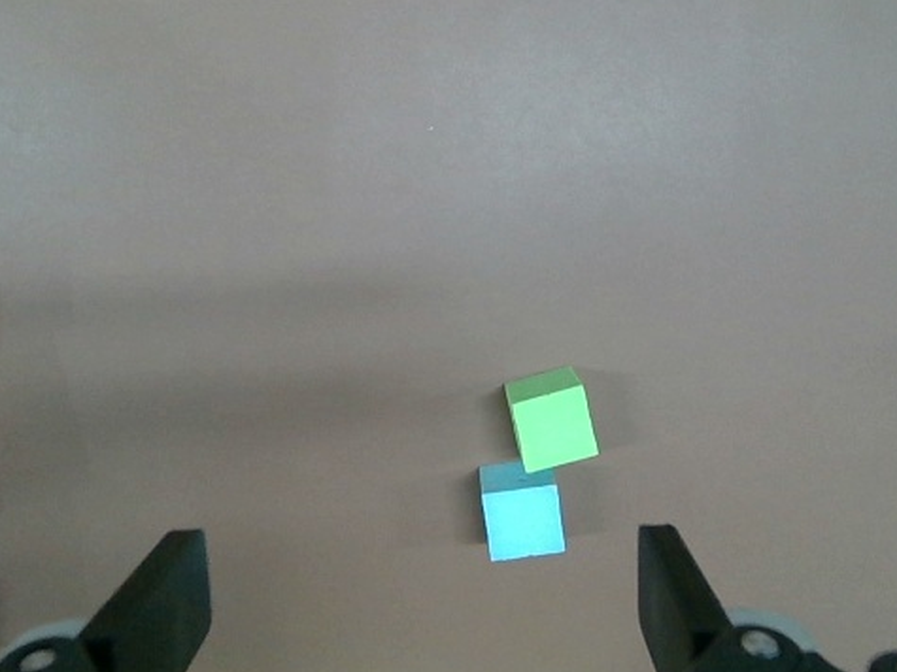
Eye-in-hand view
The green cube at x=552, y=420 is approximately 6 centimeters in width.
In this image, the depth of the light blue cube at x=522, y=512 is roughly 59 centimeters.
